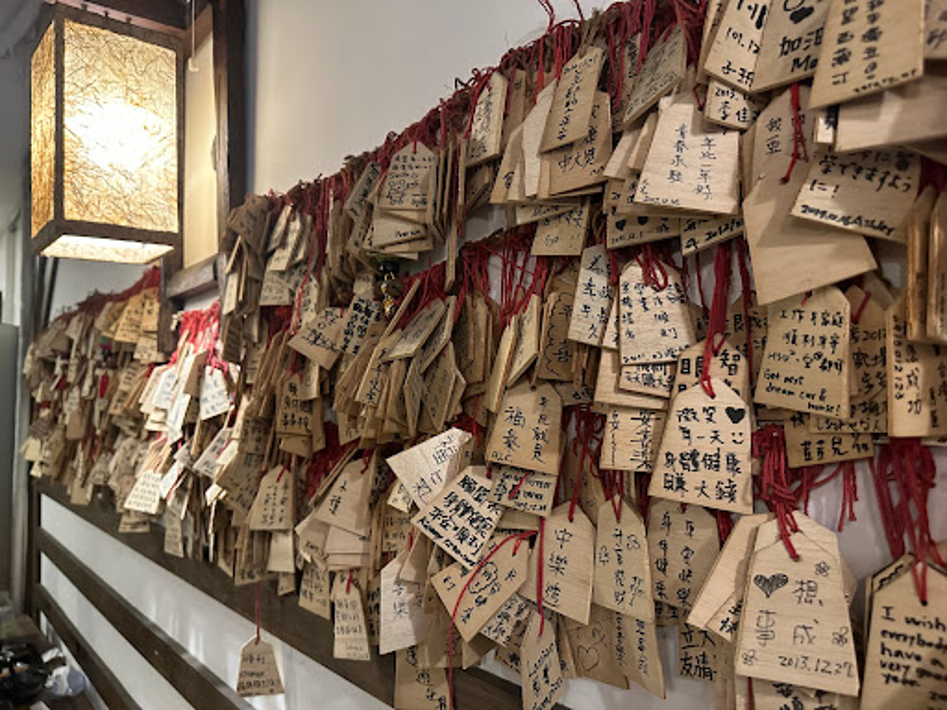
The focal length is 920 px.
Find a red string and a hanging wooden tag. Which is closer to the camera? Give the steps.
Red string: pixel (716, 315), depth ~ 55.5 cm
Hanging wooden tag: pixel (796, 620), depth ~ 49.2 cm
Depths: 49.2 < 55.5
Closer: hanging wooden tag
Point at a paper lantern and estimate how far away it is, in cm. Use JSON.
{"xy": [104, 141], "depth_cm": 105.4}
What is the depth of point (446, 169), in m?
0.710
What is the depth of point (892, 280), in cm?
49.2
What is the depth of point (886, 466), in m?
0.497
